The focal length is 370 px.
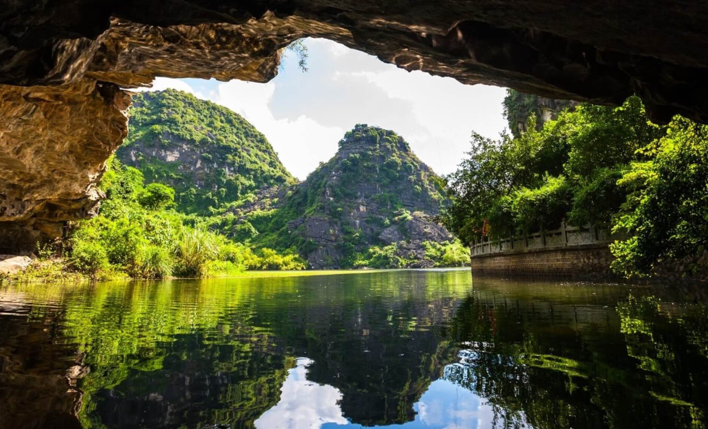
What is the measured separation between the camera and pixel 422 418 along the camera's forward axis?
2.68 m

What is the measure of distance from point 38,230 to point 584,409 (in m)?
24.2

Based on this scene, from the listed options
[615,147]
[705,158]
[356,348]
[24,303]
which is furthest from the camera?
[615,147]

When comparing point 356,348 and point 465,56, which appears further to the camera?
point 465,56

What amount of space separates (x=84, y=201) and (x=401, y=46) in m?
17.6

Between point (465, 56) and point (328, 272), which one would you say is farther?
point (328, 272)

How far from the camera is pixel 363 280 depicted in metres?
25.0

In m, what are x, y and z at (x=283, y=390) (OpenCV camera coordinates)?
(-0.61, 1.52, 3.24)

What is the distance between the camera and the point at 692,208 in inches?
306

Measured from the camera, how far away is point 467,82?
25.5 ft

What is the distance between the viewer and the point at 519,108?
38745 millimetres

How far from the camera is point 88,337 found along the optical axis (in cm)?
509

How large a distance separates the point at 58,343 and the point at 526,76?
785cm

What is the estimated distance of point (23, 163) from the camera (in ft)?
36.8

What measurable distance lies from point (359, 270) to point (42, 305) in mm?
56525

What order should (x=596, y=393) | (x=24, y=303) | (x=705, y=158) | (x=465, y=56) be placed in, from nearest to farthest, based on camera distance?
1. (x=596, y=393)
2. (x=465, y=56)
3. (x=705, y=158)
4. (x=24, y=303)

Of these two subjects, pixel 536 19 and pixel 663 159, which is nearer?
pixel 536 19

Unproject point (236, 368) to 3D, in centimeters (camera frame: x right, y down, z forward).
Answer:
(-120, 157, 382)

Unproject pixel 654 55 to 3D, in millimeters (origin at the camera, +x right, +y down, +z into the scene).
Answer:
(3240, -1714, 4035)

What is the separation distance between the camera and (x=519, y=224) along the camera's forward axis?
74.3 ft

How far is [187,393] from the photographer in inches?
121

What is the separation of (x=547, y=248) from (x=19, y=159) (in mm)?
23074

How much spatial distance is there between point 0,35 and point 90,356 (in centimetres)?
349
